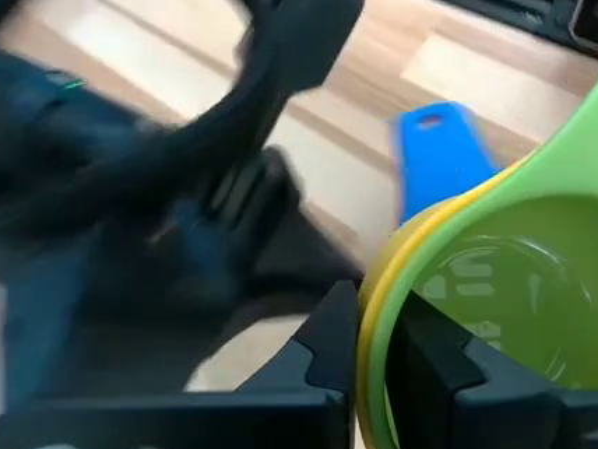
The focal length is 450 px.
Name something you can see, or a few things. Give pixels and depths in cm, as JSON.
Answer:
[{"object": "green cup", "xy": [559, 302], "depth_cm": 11.5}]

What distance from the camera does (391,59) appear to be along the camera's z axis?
0.846 feet

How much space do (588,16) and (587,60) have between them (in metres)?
0.028

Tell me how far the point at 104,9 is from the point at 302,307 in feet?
1.018

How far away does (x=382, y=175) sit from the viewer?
0.778 feet

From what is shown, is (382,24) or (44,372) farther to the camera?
(382,24)

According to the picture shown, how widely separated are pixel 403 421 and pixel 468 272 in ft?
0.158

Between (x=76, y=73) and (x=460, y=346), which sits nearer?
(x=460, y=346)

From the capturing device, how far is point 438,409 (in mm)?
62

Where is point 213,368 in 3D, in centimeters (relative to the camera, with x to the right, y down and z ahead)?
(-4.4, 7.4, 23.4)

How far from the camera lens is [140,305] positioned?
10.0 cm

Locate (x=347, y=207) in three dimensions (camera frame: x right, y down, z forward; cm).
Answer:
(2.6, -0.9, 23.8)

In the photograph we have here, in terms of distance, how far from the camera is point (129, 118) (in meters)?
0.138

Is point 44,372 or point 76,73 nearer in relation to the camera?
point 44,372

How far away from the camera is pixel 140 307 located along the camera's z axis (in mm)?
100

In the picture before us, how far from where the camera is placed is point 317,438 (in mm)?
36

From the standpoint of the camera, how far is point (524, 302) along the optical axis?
0.379ft

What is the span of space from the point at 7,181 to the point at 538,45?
0.244 meters
